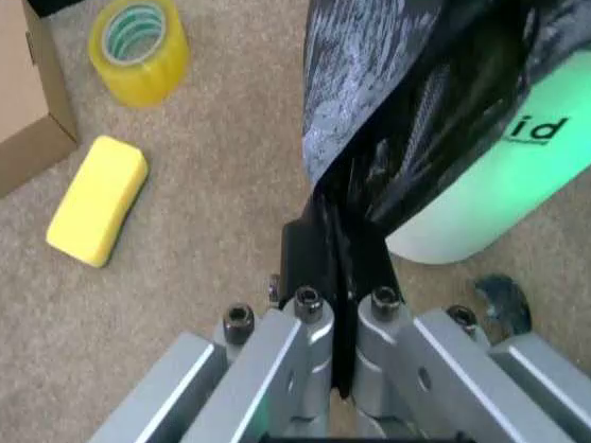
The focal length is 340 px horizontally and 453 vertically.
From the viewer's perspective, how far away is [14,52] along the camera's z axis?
1.407ft

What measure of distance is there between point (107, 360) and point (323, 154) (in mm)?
346

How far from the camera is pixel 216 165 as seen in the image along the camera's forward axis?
42.8 centimetres

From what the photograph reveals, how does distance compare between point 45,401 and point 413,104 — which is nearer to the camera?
point 413,104

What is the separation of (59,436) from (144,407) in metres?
0.378

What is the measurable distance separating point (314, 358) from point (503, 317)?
33.5cm

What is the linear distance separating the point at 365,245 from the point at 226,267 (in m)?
0.298

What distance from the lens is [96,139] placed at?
0.450 metres

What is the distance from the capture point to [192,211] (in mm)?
412

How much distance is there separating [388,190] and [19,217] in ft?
1.573

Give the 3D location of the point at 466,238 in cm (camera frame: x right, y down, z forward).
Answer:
(15.6, 1.2, 31.4)

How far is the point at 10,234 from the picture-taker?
41.4cm

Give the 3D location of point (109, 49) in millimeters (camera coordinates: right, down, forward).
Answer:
(-249, -174, 454)

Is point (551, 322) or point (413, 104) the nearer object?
point (413, 104)

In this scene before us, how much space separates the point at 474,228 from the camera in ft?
0.968

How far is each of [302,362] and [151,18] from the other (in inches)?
19.67

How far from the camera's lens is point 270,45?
48.2 cm

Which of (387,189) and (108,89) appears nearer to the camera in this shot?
(387,189)

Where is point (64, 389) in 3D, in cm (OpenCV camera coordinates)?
(-24.3, 13.2, 36.1)

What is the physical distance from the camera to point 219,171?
0.426 m

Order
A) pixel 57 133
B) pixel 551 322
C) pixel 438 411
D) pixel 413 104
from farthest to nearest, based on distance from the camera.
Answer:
pixel 57 133, pixel 551 322, pixel 413 104, pixel 438 411

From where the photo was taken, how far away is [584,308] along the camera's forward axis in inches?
13.87

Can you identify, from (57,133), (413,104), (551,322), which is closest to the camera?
(413,104)
